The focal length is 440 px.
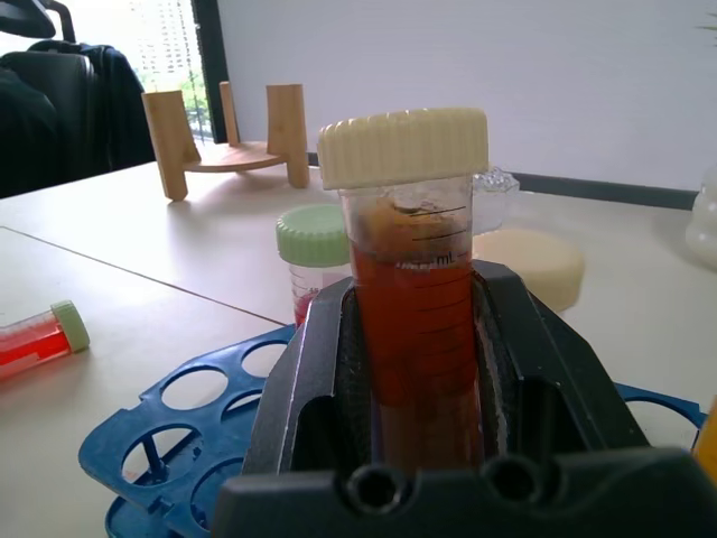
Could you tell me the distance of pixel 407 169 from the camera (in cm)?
7.2

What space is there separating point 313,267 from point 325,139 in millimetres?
96

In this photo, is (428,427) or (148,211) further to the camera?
(148,211)

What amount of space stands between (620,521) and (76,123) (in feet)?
3.724

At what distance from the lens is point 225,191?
609 millimetres

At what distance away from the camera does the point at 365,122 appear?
7.1 cm

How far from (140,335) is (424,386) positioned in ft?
0.831

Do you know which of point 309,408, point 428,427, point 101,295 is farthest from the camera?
point 101,295

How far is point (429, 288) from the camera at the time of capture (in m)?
0.077

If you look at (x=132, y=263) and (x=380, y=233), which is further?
(x=132, y=263)

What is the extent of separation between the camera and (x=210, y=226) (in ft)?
1.574

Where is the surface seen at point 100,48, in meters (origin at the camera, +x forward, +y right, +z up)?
(0.955, -0.552, 0.481)

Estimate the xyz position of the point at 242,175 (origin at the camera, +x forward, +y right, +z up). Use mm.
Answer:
(675, -168, 143)

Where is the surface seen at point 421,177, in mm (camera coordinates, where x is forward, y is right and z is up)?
(73, 11, 15)

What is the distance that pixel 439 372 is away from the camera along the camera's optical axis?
8.2 cm

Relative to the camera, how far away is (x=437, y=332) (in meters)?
0.079

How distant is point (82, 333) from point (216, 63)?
0.749 meters

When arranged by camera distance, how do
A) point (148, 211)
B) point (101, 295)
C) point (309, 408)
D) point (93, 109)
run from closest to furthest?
point (309, 408), point (101, 295), point (148, 211), point (93, 109)

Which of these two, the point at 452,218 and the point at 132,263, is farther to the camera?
the point at 132,263

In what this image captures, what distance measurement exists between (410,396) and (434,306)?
1.9 cm

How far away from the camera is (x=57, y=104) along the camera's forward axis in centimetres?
94.1

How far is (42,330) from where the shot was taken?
25.9cm
